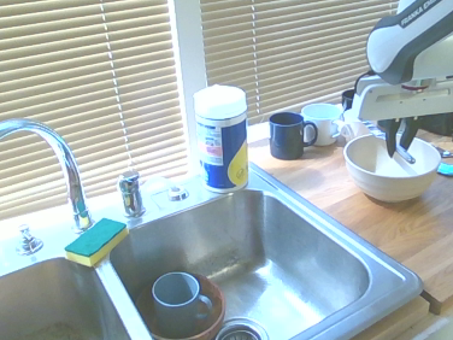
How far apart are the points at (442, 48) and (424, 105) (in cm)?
21.4
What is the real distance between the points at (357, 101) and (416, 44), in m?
0.240
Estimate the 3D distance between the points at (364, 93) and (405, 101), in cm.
8.2
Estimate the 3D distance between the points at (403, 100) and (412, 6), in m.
0.267
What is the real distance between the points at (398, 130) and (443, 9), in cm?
36.6
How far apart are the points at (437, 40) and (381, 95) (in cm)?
25.0
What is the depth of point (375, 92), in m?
0.826
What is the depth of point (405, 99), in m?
0.844
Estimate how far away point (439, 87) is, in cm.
83.8
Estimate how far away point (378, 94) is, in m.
0.833
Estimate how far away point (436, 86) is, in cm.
82.6
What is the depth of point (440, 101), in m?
0.858
